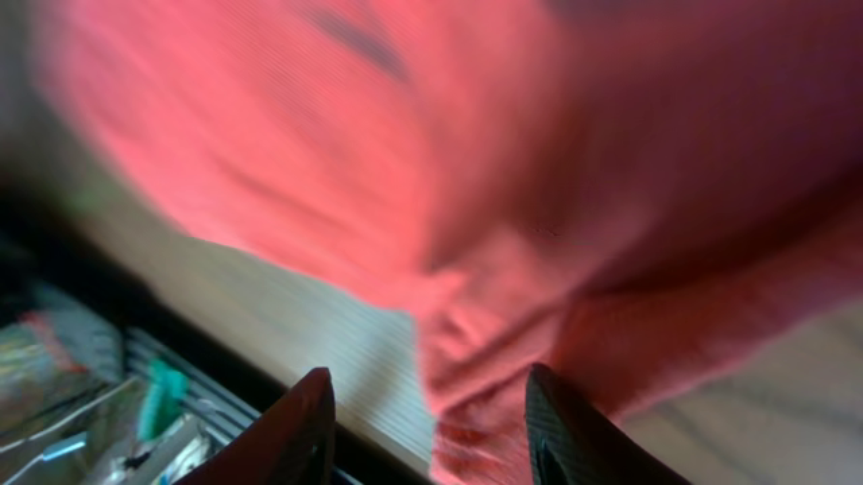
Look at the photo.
Is the arm lined up on the red cloth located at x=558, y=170, give or take 3 centimeters? (yes/no)
No
please estimate depth for the red cloth
In centimetres, please.
14.3
